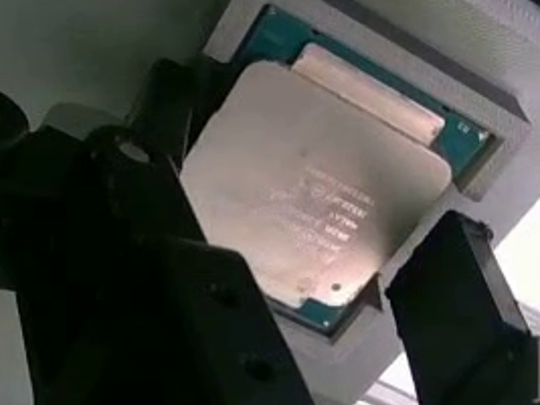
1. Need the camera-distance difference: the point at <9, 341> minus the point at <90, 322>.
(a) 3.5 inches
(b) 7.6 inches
a
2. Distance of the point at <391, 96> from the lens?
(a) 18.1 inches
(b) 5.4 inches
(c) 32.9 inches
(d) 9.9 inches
b
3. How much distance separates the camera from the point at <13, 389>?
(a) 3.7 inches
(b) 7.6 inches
b
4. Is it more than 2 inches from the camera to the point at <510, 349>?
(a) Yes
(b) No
a
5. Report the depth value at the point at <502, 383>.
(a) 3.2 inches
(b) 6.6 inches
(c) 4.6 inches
c
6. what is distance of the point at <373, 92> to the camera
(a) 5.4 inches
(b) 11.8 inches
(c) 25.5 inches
a
